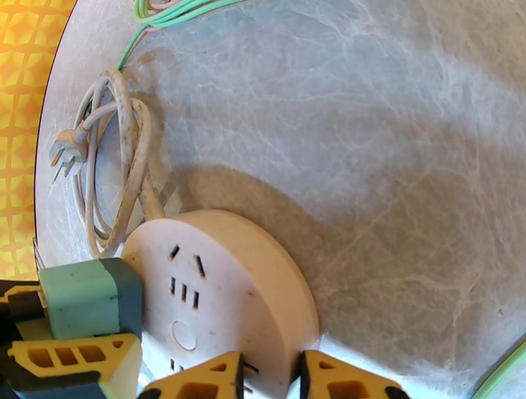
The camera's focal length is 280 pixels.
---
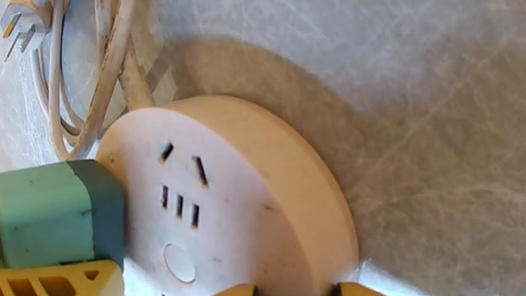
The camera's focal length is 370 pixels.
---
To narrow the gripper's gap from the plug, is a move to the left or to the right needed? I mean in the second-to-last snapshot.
left
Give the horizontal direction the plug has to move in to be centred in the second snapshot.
right
